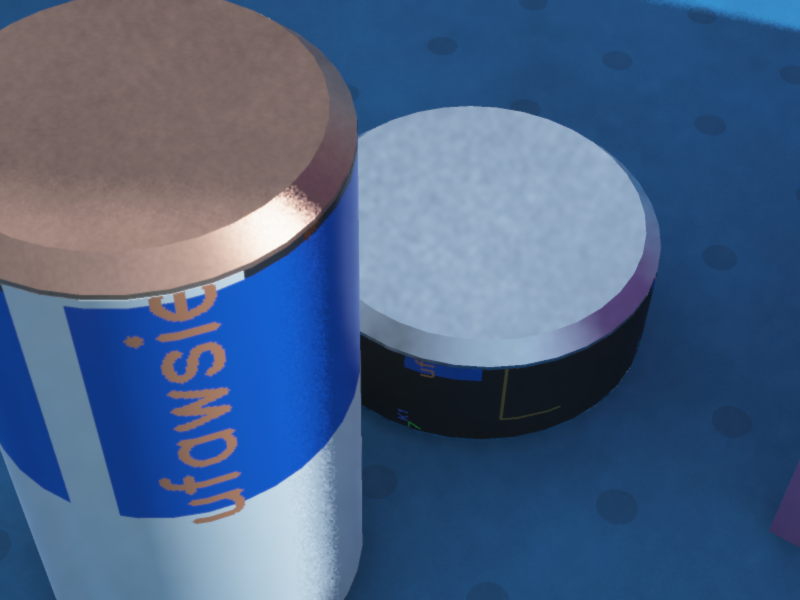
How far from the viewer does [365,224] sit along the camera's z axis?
0.294 meters

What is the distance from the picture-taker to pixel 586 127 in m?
0.371

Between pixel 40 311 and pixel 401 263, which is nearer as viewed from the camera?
pixel 40 311

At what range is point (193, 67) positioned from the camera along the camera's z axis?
19.2 centimetres

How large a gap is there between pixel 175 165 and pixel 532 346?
0.115 meters

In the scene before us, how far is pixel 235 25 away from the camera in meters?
0.199

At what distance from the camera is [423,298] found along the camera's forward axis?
27.9cm

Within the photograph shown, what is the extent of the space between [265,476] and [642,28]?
0.811 ft

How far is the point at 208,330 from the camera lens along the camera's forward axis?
0.577ft

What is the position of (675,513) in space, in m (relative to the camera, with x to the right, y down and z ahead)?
(0.061, 0.047, 0.284)

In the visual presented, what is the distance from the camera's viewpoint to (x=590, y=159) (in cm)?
31.0

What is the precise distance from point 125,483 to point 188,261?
0.048 metres

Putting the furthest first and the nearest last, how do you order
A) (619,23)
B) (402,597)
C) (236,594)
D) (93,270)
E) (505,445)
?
(619,23)
(505,445)
(402,597)
(236,594)
(93,270)

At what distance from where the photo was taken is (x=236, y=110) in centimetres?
18.6

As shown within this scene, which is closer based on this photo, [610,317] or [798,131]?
[610,317]

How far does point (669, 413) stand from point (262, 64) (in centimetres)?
15.2

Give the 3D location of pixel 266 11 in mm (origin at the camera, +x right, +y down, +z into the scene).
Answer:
(-42, -92, 406)
